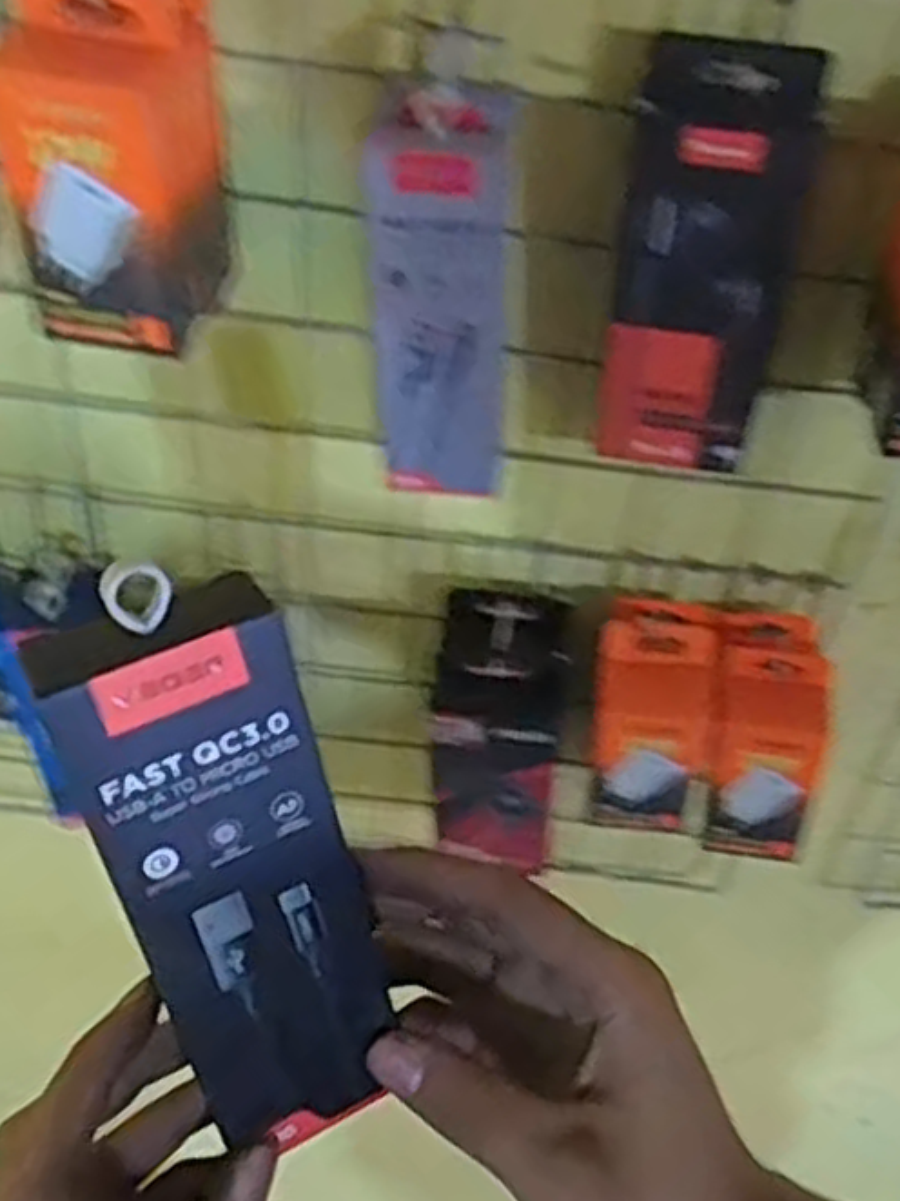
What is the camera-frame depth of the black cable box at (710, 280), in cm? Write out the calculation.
Edge pixels: (741, 40), (677, 470)
Real span across the line of sight ~ 18.4 cm
Span in the image = sqrt((741 - 677)**2 + (470 - 40)**2) = 435 px
Focal length ~ 1160 px
Distance from the camera = focal length * real span / span in the image = 1160 * 18.4 / 435 = 49.1 cm
